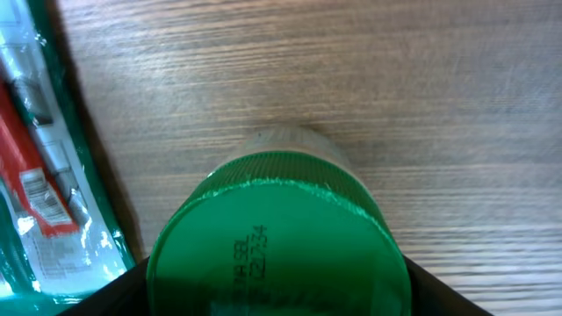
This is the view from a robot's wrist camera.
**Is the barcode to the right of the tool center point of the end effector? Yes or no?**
No

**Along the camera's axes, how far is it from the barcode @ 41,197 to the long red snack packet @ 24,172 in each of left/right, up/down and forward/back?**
0.6 centimeters to the left; 1.3 centimeters up; 0.4 centimeters back

